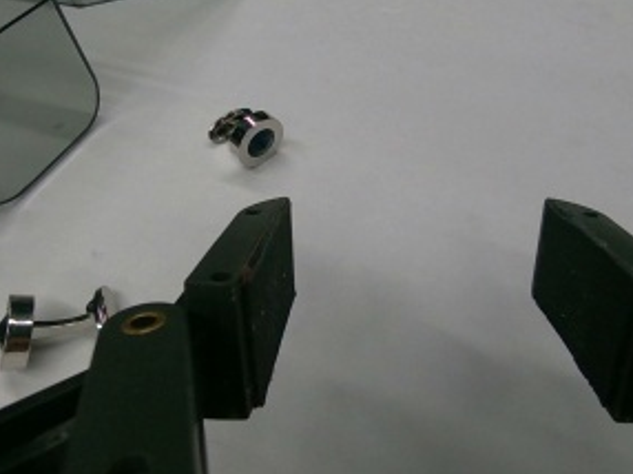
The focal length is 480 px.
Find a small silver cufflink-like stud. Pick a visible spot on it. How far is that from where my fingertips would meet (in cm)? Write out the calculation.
Where the fingertips would meet: at (410, 253), depth ≈ 11.2 cm
Small silver cufflink-like stud: at (251, 129), depth ≈ 14.8 cm
Ahead = object depth - fingertip depth = 14.8 - 11.2 = 3.6 cm
Right of the fingertips ≈ -4.6 cm
Down from the fingertips ≈ -3.6 cm
Total distance = √(ahead² + right² + down²) = √(3.6² + (-4.6)² + (-3.6)²) = 6.9 cm
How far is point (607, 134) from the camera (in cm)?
16.7
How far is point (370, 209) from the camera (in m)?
0.148
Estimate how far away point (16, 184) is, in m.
0.156
